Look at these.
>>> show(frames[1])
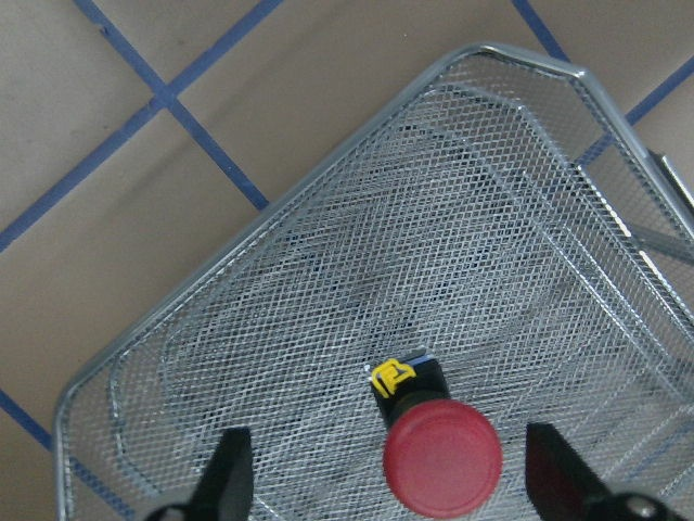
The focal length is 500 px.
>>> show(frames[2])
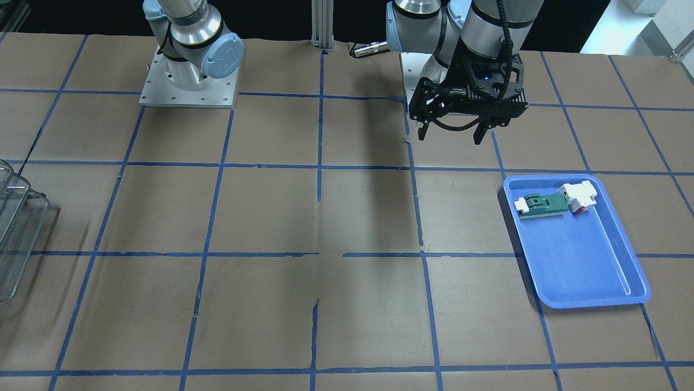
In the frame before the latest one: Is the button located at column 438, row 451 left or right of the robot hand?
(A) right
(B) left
(A) right
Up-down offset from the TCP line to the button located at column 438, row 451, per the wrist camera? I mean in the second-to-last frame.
0.009 metres down
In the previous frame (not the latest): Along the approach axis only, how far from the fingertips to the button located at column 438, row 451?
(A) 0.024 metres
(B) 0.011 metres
(B) 0.011 metres
